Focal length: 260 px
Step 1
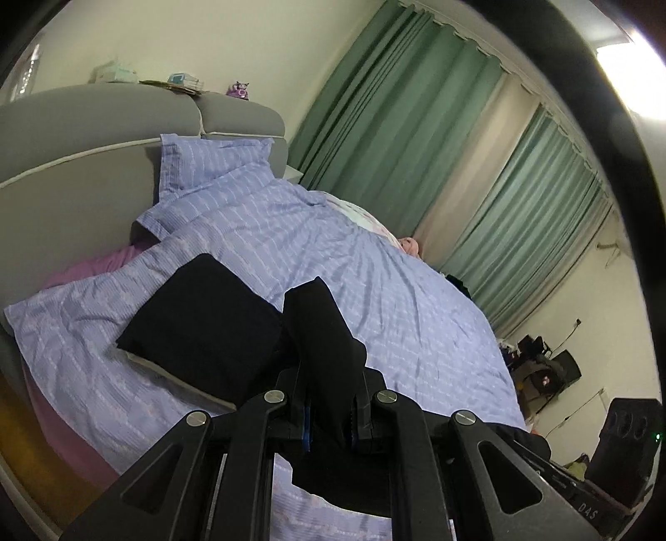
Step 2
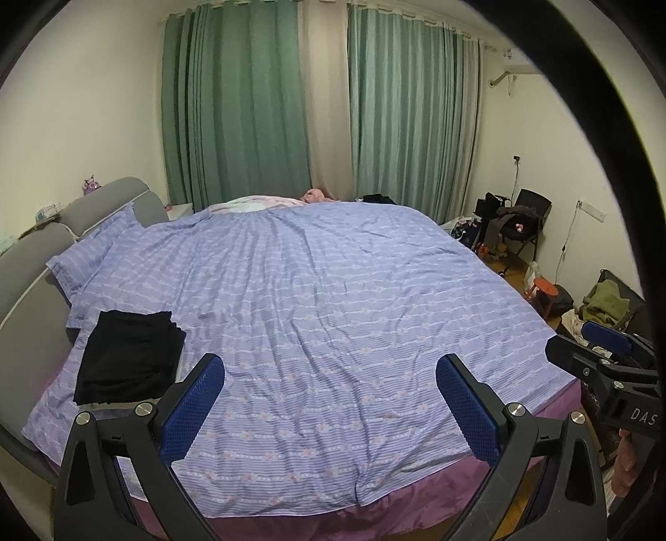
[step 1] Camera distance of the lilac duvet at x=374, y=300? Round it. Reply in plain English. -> It's about 32 in away.
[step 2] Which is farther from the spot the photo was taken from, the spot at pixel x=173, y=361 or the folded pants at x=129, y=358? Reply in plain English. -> The spot at pixel x=173, y=361 is further away.
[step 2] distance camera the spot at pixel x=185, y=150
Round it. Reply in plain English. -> The camera is 72 in from the spot at pixel x=185, y=150.
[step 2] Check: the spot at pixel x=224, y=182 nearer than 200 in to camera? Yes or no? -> yes
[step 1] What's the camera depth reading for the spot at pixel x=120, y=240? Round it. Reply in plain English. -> The spot at pixel x=120, y=240 sits about 21 in away.
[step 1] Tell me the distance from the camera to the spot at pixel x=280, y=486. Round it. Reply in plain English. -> It's roughly 11 in from the lens.
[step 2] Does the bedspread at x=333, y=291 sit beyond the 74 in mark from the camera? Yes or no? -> no
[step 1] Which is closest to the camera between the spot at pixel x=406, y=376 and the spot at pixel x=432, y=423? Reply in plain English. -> The spot at pixel x=432, y=423 is closest.
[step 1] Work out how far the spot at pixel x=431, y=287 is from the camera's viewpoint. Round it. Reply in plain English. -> 49 in from the camera.
